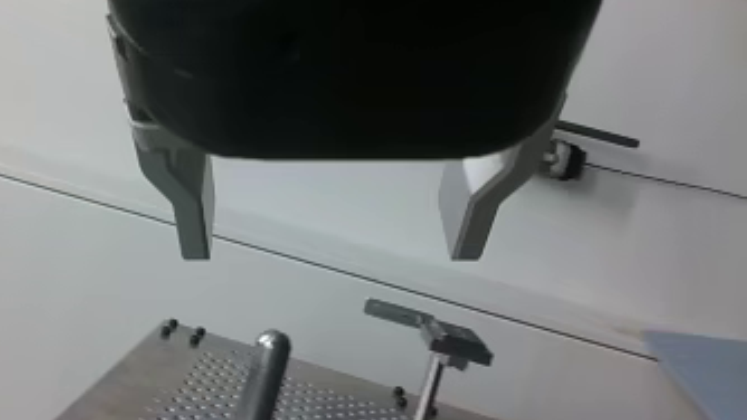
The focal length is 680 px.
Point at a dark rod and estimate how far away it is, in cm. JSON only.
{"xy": [267, 367], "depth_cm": 21.9}
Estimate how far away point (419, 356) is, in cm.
115.5
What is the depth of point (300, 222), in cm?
138.2
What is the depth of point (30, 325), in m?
1.226
